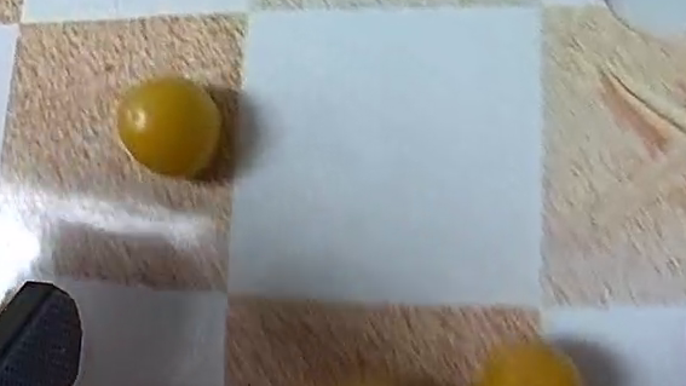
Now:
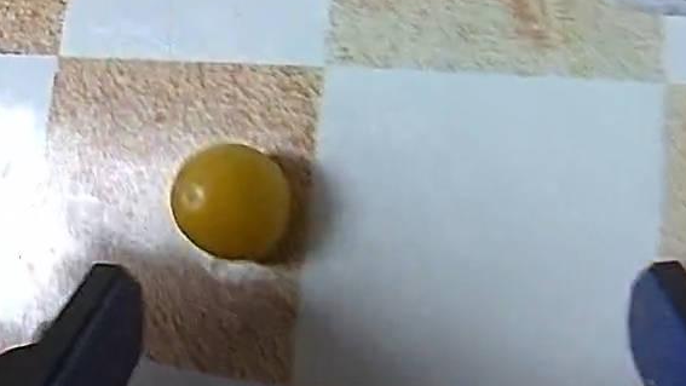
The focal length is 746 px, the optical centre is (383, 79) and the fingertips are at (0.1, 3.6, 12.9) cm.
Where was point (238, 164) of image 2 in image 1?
[176, 97]
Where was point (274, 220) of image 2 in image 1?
[206, 143]
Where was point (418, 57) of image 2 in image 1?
out of view
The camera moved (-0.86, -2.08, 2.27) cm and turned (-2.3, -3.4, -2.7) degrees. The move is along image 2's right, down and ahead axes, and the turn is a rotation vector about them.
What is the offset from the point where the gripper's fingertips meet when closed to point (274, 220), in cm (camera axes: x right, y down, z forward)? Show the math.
In image 1: (206, 143)
Lens distortion: small
Corrected for the turn = (206, 143) rotated by (2.3, 3.4, 2.7) degrees = (250, 105)
Parallax in y = 105 - 220 = -115 px
Pixels from centre = 105 - 79 = 26 px
Depth = (focal length × move down - pixels from centre × move ahead) / parallax = (746 × (-2.08) - 26 × 2.27) / (-115) = (-1551.68 - 59.02) / (-115) = -1610.7 / (-115) = 14.0 cm
Right of the camera = (x - centre x) × depth / focal length = (274 - 383) × 14.0 / 746 = -2.0 cm
Down from the camera = (y - centre y) × depth / focal length = (220 - 79) × 14.0 / 746 = 2.6 cm
From the fingertips = (right, down, depth) - fingertips = (-2.0, 2.6, 14.0) - (0.1, 3.6, 12.9) = (-2.1, -1.0, 1.1) cm
Between the fingers? maybe
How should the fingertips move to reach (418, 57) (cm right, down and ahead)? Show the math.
In image 1: out of view, so can't triangulate
Estimated depth ≈ 14.3 cm
Right of the camera = (x - centre x) × depth / focal length = (418 - 383) × 14.3 / 746 = 0.7 cm
Down from the camera = (y - centre y) × depth / focal length = (57 - 79) × 14.3 / 746 = -0.4 cm
From the fingertips = (right, down, depth) - fingertips = (0.7, -0.4, 14.3) - (0.1, 3.6, 12.9) = (0.6, -4.0, 1.4) cm
Between the fingers? no
